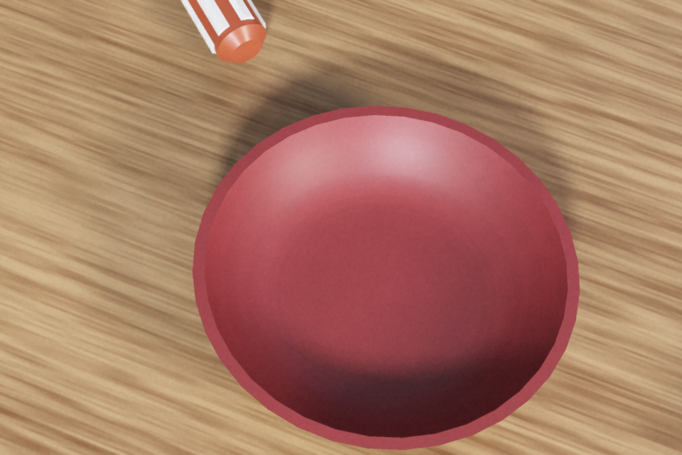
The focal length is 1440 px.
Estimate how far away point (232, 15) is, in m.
0.40
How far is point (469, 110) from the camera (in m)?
0.40
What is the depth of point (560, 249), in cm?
36.0
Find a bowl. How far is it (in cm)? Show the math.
Location: (386, 277)
Edges: (193, 277), (578, 277)
Size in pixels = 578 - 193 = 385 px
Physical size: about 9.5 cm
Depth = focal length * physical size / size in pixels = 1440 * 9.5 / 385 = 35.5 cm
